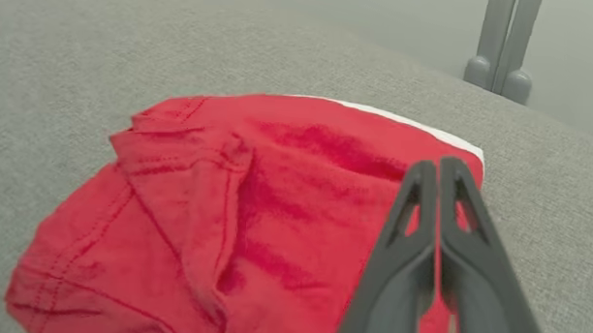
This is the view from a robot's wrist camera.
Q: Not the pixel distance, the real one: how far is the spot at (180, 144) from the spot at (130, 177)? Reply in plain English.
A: Measured in 3D, the distance from the spot at (180, 144) to the spot at (130, 177) is 2.4 centimeters.
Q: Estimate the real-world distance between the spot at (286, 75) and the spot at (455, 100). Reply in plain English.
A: Measured in 3D, the distance from the spot at (286, 75) to the spot at (455, 100) is 13.4 centimeters.
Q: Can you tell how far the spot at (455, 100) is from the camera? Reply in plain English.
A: By my estimate, the spot at (455, 100) is 36.5 centimeters from the camera.
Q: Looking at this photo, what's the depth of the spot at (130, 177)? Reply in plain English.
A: Seen from the camera, the spot at (130, 177) lies at a depth of 22.8 centimeters.
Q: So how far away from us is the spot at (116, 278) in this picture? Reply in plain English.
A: The spot at (116, 278) lies at roughly 20.4 centimeters from the camera.
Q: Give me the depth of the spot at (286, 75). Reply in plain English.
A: Looking through the camera, the spot at (286, 75) is about 37.7 centimeters away.
